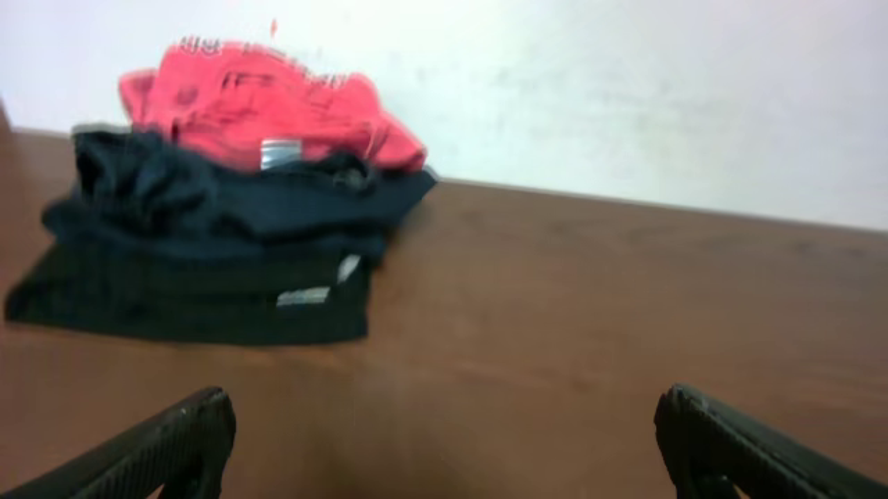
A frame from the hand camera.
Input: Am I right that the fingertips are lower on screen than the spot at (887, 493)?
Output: no
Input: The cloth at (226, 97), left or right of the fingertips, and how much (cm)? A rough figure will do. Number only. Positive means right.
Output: -20
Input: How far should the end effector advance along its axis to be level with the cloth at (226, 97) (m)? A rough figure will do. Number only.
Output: 0.35
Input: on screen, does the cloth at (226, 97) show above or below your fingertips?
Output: above
